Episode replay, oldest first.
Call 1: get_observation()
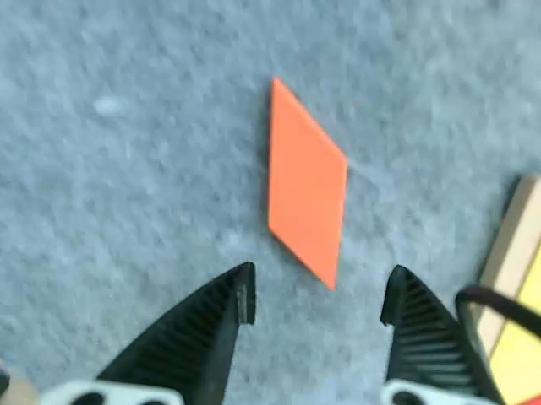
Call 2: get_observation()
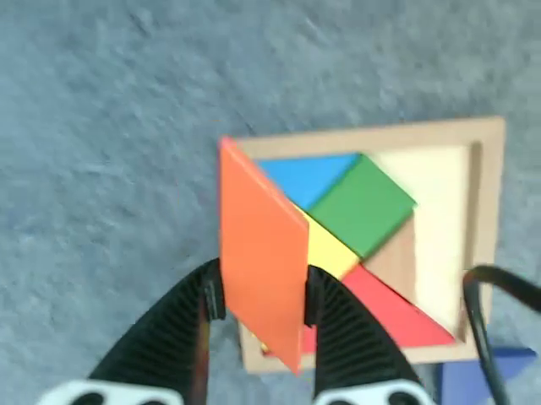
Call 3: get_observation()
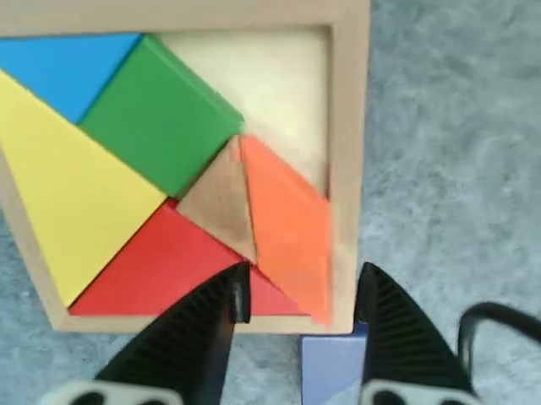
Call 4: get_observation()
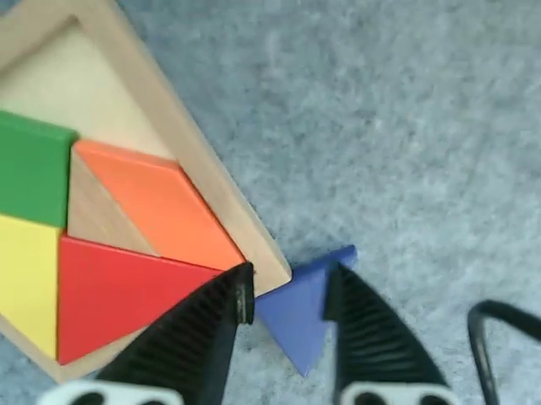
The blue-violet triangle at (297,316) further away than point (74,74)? yes
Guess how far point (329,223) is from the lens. 0.143 m
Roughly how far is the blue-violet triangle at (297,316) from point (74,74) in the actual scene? 0.117 m
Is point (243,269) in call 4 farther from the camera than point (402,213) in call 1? no
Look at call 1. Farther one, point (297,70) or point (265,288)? point (265,288)
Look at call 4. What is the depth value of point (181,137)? 0.123 m
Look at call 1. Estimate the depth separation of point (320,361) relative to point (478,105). 0.042 m
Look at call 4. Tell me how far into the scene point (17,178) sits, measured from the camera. 0.129 m
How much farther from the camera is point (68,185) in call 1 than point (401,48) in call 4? 0.021 m
